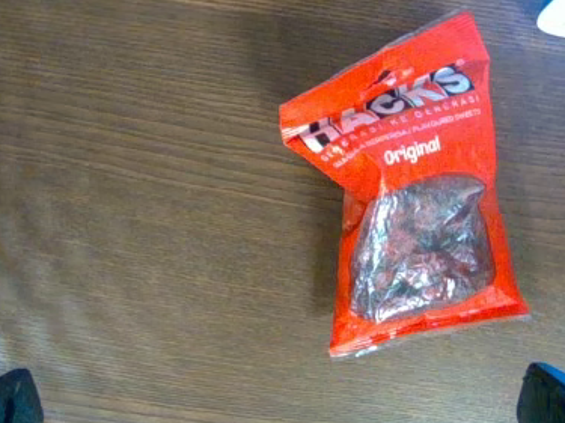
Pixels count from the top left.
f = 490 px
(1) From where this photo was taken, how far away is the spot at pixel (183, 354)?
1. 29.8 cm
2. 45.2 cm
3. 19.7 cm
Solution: 1. 29.8 cm
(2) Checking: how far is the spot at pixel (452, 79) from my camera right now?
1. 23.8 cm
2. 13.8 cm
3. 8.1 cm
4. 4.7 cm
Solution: 1. 23.8 cm
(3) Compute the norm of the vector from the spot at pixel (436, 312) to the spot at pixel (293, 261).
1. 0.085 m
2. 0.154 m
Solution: 1. 0.085 m
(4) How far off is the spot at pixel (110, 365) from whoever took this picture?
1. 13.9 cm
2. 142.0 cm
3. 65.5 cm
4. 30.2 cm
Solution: 4. 30.2 cm
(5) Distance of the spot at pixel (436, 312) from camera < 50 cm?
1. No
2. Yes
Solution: 2. Yes
